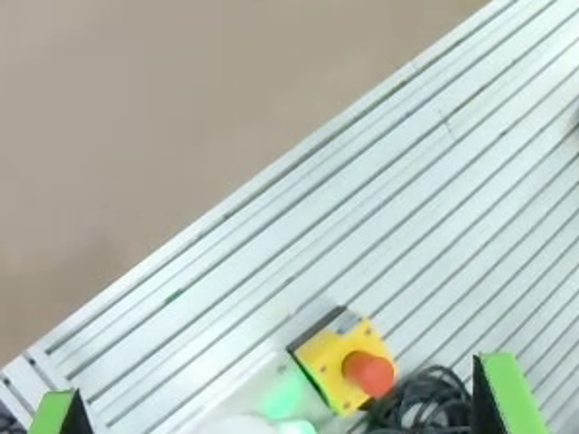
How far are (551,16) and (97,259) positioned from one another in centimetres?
62.9

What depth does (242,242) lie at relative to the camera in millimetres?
665

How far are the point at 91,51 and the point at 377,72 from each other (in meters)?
0.226

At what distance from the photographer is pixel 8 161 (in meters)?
0.441

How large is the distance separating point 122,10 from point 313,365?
366mm

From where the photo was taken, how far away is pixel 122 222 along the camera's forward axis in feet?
1.566

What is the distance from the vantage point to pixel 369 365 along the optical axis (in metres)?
0.626

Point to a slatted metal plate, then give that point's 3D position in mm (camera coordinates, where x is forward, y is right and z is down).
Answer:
(479, 201), at (778, 216, -17)

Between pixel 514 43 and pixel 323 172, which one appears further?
pixel 514 43

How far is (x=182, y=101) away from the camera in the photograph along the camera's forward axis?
1.599 feet

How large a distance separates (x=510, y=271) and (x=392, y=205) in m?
0.190

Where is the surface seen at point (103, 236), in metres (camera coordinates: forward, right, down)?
(0.472, -0.128, 0.014)

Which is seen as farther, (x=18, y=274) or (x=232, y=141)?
(x=232, y=141)

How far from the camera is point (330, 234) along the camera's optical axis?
2.307 feet

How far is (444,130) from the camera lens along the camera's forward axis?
29.53 inches

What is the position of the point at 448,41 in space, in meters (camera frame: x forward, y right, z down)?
(0.743, 0.176, -0.192)

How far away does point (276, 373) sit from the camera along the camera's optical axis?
0.687m

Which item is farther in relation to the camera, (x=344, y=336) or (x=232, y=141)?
(x=344, y=336)
